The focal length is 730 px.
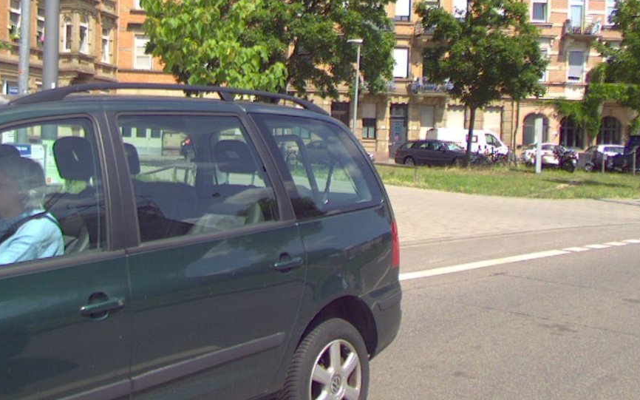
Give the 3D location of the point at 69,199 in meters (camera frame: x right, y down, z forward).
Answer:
(-1.05, 0.00, 2.96)

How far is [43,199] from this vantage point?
3500 mm

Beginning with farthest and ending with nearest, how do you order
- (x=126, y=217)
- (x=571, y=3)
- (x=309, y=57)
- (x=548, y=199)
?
(x=571, y=3)
(x=309, y=57)
(x=548, y=199)
(x=126, y=217)

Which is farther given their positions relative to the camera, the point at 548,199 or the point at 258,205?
the point at 548,199

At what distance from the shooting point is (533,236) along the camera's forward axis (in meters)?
13.9

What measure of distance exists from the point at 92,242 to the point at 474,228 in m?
10.9

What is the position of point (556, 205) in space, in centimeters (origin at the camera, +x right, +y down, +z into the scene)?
(559, 9, 1963)

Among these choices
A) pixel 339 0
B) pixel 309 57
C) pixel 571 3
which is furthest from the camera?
pixel 571 3

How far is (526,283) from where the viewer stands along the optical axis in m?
9.02

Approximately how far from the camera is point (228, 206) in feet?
12.7

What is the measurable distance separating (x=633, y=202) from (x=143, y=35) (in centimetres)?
1414

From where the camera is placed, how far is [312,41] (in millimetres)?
34496

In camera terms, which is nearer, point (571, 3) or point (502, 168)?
point (502, 168)

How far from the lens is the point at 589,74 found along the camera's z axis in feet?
173

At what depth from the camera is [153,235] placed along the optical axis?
406cm

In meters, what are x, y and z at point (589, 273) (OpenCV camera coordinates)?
(3.20, 0.84, 10.01)

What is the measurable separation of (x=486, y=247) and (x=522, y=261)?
133 centimetres

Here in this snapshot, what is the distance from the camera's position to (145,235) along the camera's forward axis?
13.2 ft

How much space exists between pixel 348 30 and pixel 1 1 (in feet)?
54.3

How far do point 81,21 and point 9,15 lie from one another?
212 inches

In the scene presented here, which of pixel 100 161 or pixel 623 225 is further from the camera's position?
pixel 623 225

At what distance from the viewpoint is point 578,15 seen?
51.2 meters

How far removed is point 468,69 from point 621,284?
24.8 metres
